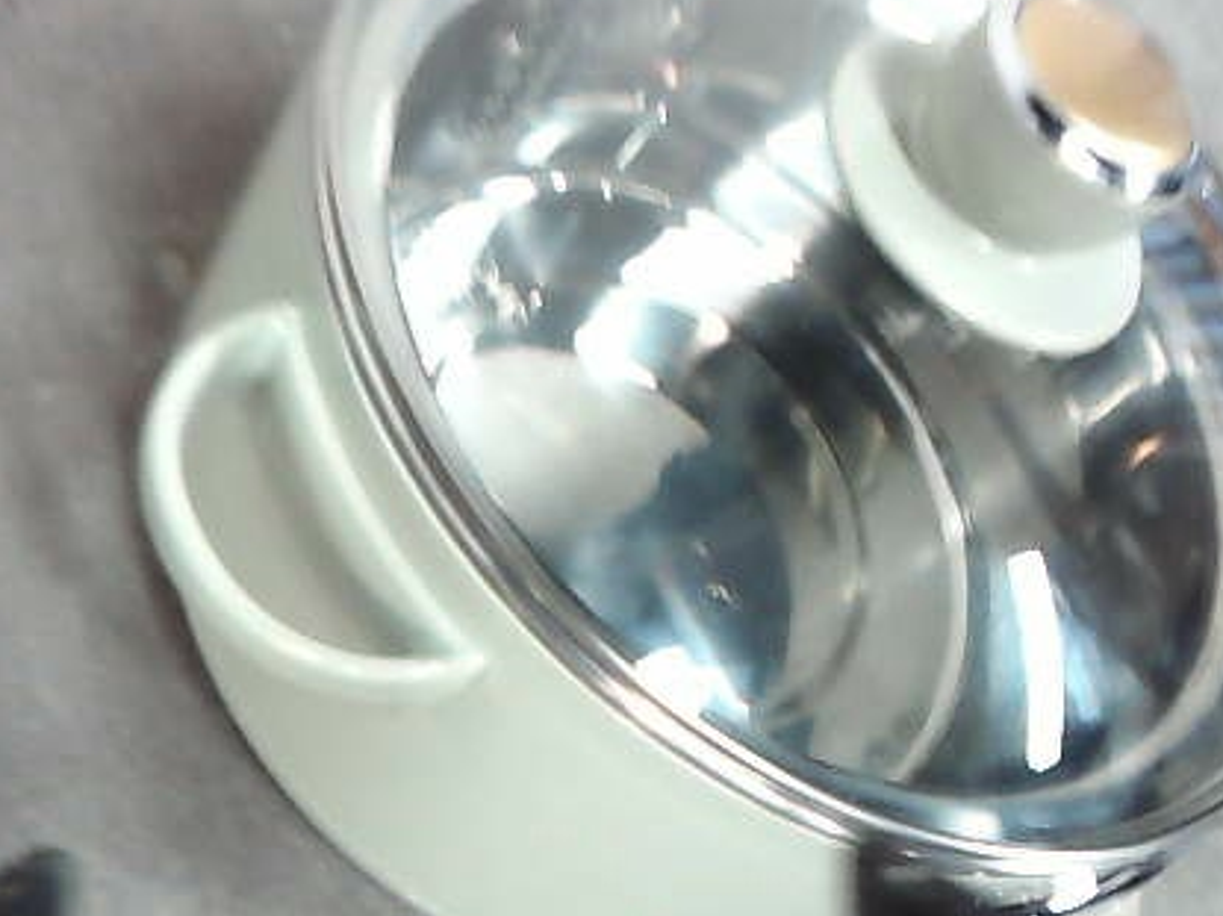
The 3D distance between the knob at (x=1012, y=145) and the pot at (x=467, y=793) comes to 141 millimeters.
In reality, the knob is 54 millimeters wide.
The estimated depth of the pot from the camera is 244 millimeters.
